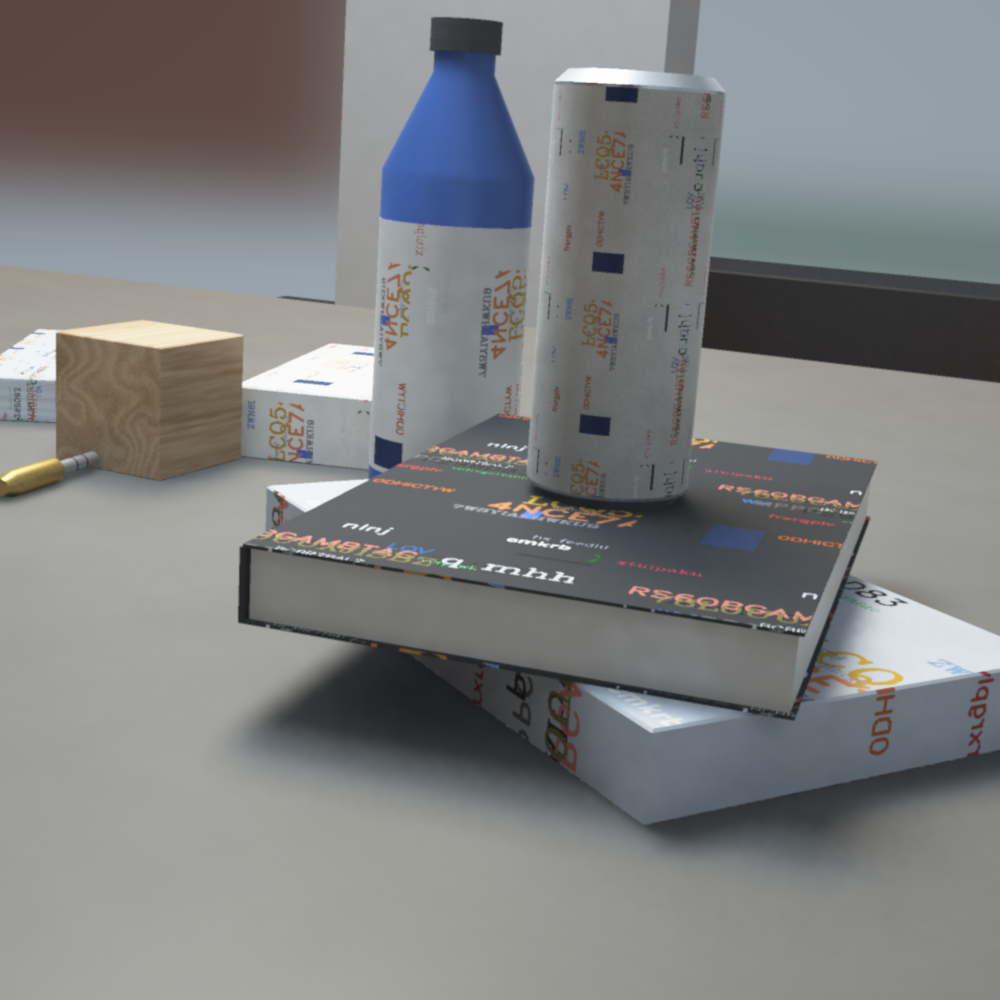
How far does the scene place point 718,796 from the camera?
384 mm

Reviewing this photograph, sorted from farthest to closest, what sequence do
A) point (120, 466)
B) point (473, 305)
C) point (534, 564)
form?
point (120, 466), point (473, 305), point (534, 564)

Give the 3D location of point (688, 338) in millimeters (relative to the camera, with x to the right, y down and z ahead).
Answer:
(59, -50, 472)

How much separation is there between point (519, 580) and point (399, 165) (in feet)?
0.92

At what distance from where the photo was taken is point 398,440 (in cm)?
64.9

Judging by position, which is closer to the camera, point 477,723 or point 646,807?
point 646,807

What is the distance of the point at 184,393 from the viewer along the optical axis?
0.68m

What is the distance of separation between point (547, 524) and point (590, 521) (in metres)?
0.01

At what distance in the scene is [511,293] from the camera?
640mm

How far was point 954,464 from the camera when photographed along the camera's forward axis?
0.83 meters

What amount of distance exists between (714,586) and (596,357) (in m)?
0.09

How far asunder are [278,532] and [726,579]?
0.415 feet

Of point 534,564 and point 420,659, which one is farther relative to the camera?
point 420,659

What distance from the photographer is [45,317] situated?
114.5cm

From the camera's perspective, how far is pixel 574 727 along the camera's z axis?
398mm

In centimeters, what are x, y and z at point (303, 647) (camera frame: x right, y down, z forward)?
(-6.2, 4.7, 48.2)

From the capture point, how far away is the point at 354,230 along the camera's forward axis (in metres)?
1.98
